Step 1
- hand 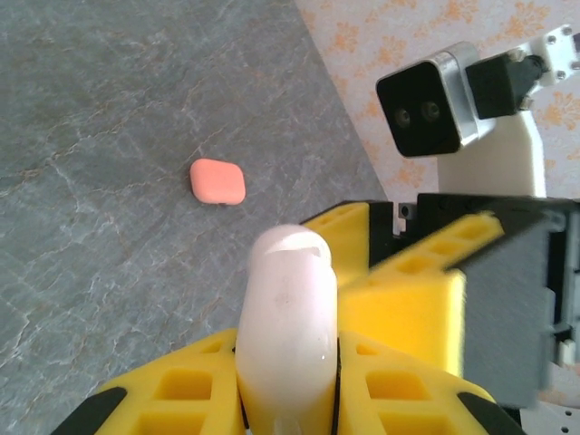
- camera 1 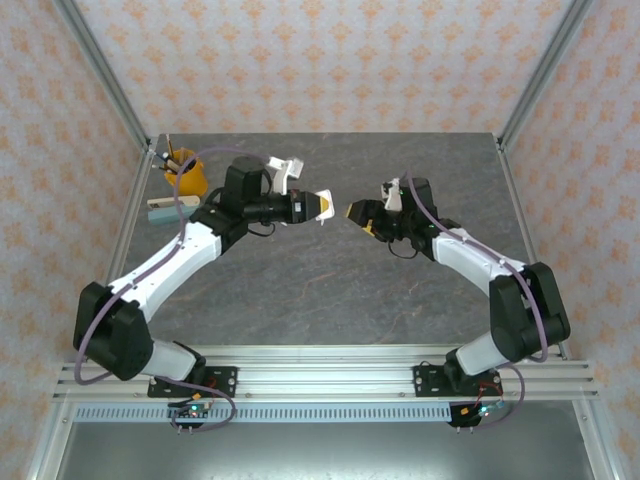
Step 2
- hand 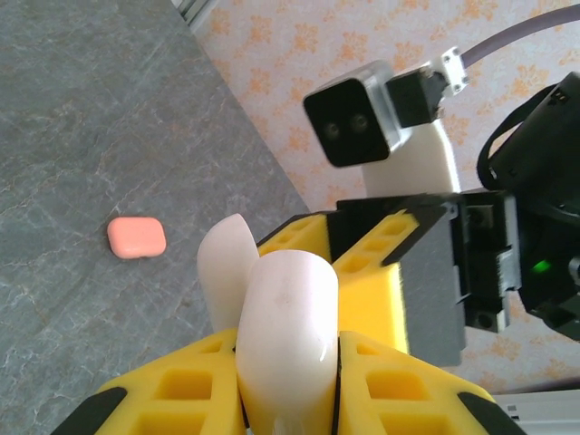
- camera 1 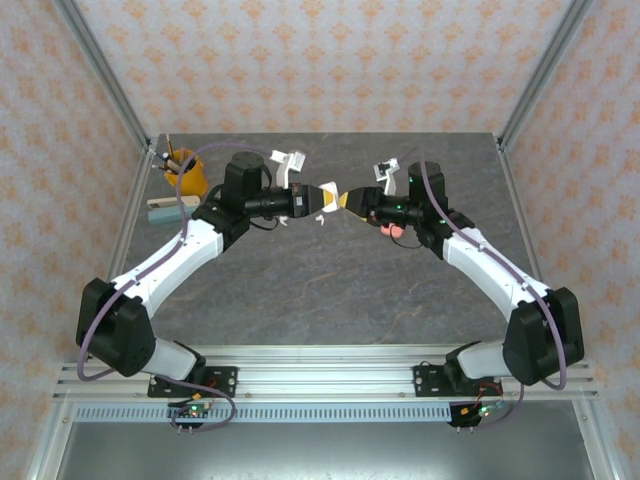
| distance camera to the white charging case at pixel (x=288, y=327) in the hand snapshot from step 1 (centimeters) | 7 |
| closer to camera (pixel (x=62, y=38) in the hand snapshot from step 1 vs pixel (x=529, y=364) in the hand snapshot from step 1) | pixel (x=529, y=364) in the hand snapshot from step 1 |
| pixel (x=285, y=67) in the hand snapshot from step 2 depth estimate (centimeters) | 69 |
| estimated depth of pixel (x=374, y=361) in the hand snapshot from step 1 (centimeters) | 7 |
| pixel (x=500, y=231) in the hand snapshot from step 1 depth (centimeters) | 11 |
